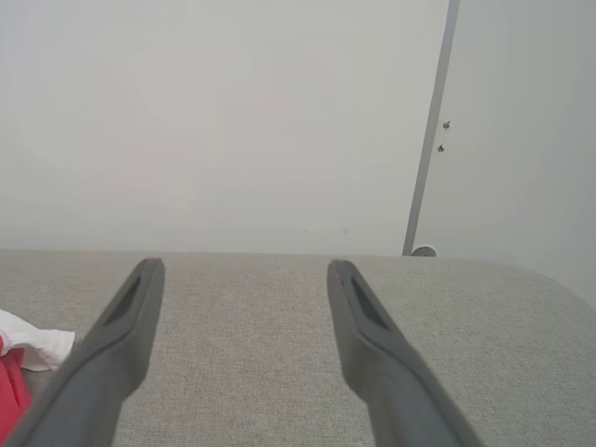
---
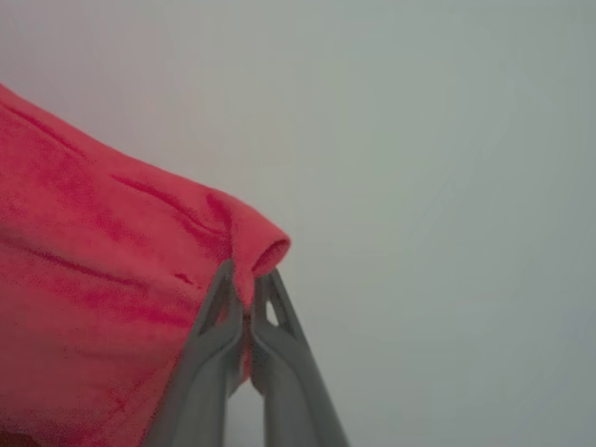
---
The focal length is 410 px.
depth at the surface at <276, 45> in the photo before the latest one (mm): 543
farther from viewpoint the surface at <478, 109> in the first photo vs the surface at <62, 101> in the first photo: surface at <478, 109> in the first photo
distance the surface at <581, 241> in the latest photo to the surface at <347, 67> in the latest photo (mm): 121
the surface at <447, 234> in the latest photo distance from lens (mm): 187
